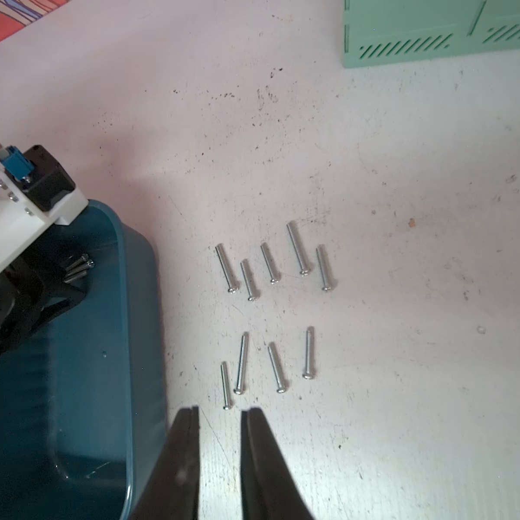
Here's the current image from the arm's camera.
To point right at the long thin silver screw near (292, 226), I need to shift 53 mm to the right and 1 mm up.
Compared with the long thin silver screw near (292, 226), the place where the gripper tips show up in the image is lower.
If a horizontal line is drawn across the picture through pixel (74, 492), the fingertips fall above it.
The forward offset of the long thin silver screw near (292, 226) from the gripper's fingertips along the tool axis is 172 mm.
